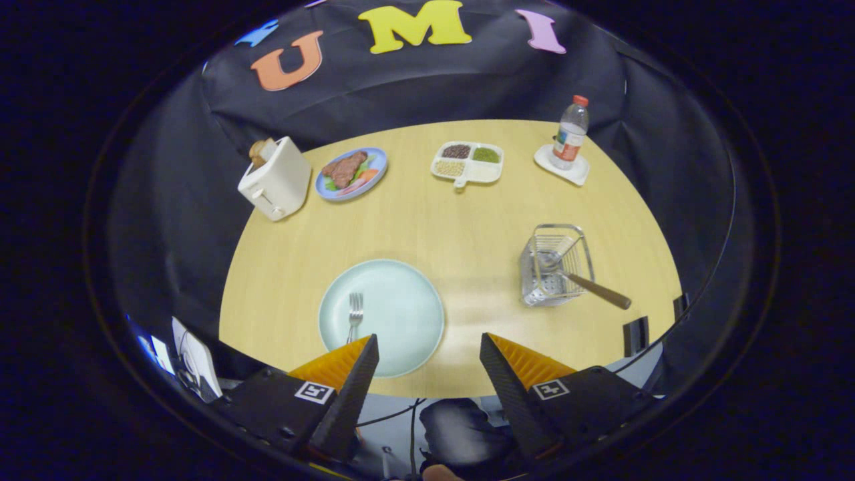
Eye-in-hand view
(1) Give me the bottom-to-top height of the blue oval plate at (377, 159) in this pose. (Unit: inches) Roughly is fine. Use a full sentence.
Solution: In this pose, the height of the blue oval plate at (377, 159) is 1 inch.
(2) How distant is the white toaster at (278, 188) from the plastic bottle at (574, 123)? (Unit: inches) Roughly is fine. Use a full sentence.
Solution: The actual distance between the plastic bottle at (574, 123) and the white toaster at (278, 188) is close to 26 inches.
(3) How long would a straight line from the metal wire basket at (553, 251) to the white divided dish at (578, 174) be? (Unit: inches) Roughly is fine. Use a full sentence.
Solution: The distance separating the metal wire basket at (553, 251) and the white divided dish at (578, 174) is roughly 11 inches.
